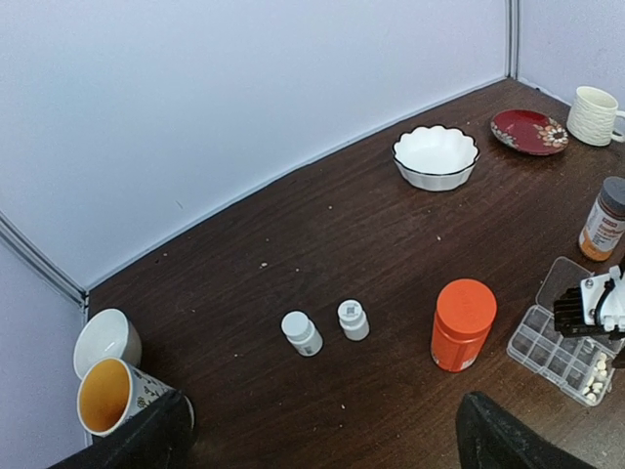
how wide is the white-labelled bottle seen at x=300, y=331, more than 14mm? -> Yep.
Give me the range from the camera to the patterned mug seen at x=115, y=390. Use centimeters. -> 29.7cm.
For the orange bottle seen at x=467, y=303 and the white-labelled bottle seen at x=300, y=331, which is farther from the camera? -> The white-labelled bottle.
